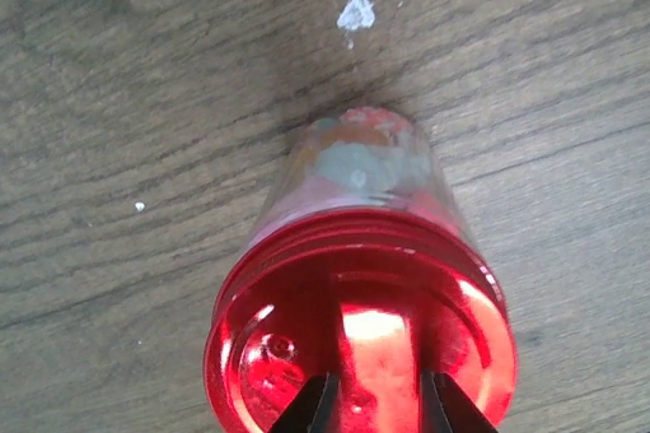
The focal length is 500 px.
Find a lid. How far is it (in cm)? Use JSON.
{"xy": [369, 296], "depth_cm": 9.0}
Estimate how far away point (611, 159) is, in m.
0.211
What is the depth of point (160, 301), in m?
0.235
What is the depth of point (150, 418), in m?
0.264
